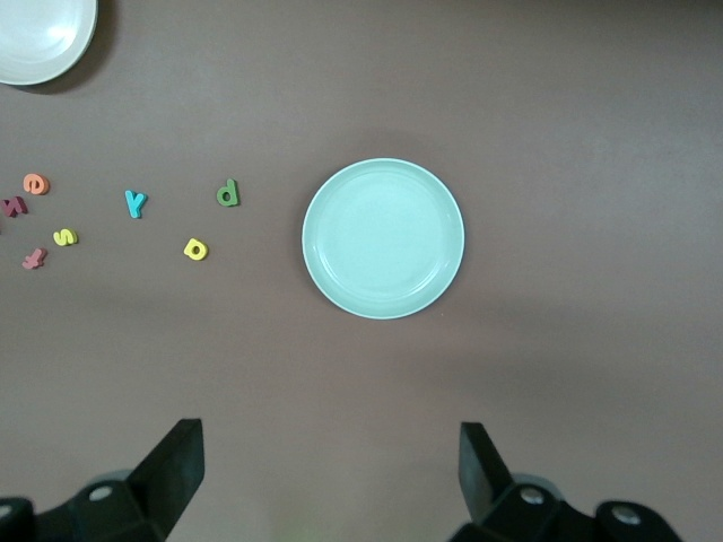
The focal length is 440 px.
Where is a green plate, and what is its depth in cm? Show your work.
Pixel: (382, 237)
Edges: (302, 238), (464, 238)
Size in pixels = 464 - 302 = 162 px
Physical size ≈ 20.0 cm
Depth = focal length * physical size / size in pixels = 440 * 20.0 / 162 = 54.3 cm
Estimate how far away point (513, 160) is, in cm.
54.1
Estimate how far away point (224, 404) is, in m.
0.613
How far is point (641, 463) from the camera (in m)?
0.622
